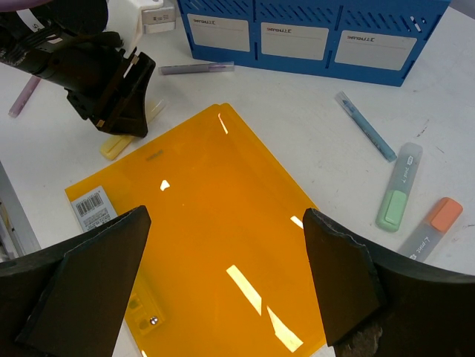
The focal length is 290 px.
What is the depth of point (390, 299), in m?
0.068
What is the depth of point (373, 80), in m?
0.412
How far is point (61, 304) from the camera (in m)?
0.077
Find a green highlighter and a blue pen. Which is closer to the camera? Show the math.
Green highlighter: at (397, 196), depth ≈ 32.8 cm
Blue pen: at (364, 126), depth ≈ 38.1 cm
Depths: 32.8 < 38.1
Closer: green highlighter
